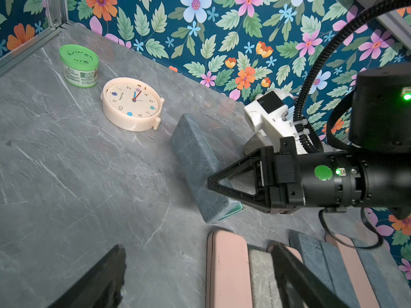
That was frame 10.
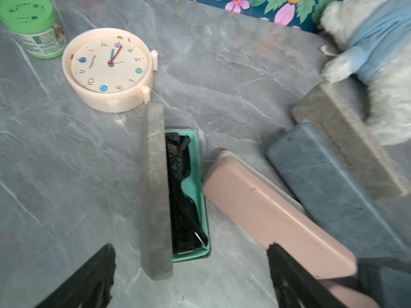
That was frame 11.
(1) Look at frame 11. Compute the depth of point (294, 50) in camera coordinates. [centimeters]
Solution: 39.4 centimetres
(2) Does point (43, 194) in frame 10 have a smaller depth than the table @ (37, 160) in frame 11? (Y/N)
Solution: N
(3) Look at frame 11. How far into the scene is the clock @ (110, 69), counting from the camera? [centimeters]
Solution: 24.8 centimetres
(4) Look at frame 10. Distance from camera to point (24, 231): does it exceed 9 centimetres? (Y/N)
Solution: Y
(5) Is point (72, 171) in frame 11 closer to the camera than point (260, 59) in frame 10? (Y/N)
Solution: Y
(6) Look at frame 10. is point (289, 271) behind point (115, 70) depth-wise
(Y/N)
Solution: N
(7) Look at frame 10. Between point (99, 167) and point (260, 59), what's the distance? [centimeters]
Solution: 56.1 centimetres
